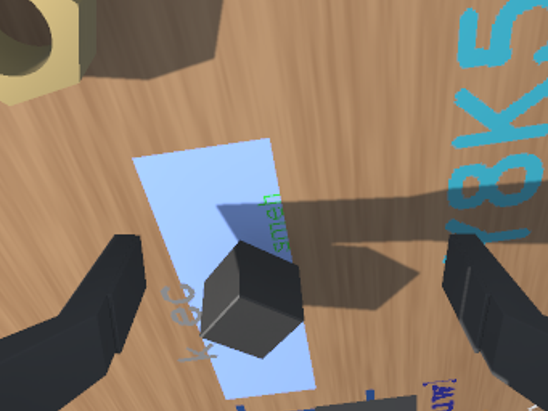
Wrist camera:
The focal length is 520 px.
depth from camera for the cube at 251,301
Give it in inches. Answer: 5.0 inches
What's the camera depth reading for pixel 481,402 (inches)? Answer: 7.9 inches
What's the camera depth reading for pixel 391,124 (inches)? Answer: 4.7 inches
